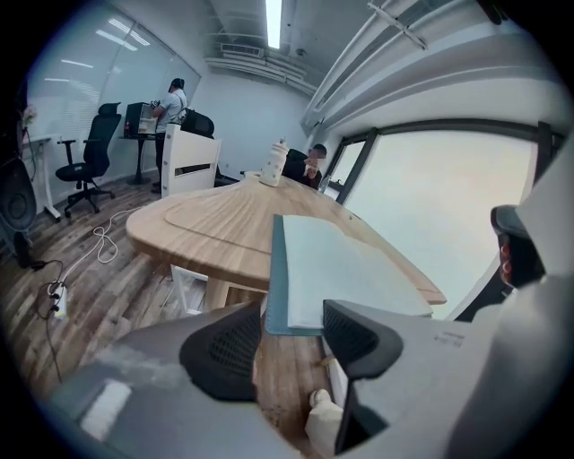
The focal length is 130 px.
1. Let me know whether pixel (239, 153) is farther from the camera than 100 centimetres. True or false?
True.
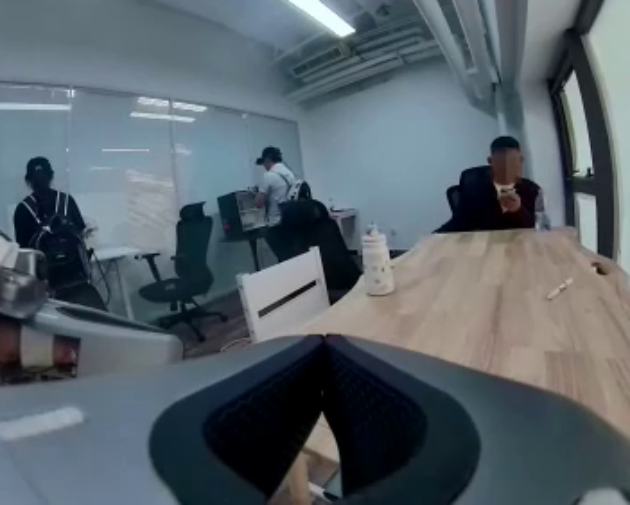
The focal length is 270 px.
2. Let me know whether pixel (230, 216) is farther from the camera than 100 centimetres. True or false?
True.
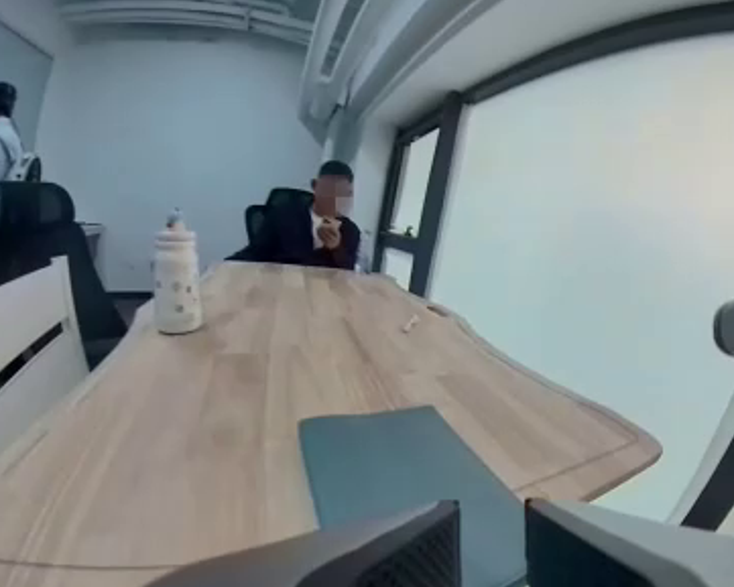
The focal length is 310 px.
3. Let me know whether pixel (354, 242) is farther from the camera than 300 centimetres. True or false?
False.
